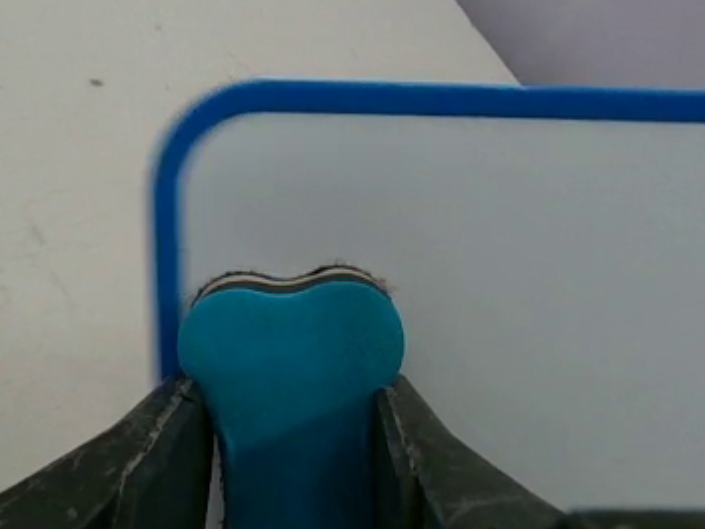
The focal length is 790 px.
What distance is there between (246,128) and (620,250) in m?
0.070

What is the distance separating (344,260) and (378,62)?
49.1cm

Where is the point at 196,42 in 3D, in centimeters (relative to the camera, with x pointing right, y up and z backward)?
(-10.1, 14.3, -50.8)

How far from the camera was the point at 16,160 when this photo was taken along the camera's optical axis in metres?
0.388

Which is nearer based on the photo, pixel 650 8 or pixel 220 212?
pixel 220 212

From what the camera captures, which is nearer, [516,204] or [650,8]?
[516,204]

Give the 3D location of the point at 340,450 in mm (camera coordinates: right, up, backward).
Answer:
(-2, -32, -133)

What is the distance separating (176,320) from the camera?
0.140 meters

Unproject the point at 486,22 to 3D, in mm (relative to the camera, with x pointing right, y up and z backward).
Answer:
(127, 230, -765)

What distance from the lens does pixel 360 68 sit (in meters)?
0.588

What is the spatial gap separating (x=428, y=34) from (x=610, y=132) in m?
0.555

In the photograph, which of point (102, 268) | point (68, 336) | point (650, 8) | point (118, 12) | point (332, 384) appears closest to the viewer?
point (332, 384)

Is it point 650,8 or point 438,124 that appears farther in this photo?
point 650,8

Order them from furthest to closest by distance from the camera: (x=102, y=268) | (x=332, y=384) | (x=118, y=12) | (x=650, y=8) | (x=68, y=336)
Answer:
(x=650, y=8), (x=118, y=12), (x=102, y=268), (x=68, y=336), (x=332, y=384)

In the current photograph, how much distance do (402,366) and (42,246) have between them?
276 mm

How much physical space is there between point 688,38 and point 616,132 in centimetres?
57.9

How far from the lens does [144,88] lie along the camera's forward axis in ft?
1.516

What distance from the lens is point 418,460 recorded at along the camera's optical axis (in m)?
0.098

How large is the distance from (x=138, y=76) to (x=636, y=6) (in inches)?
16.94

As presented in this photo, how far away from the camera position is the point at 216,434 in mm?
133

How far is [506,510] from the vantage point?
8.2 centimetres

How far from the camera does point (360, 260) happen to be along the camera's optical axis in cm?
13.9

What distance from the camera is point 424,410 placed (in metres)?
0.120
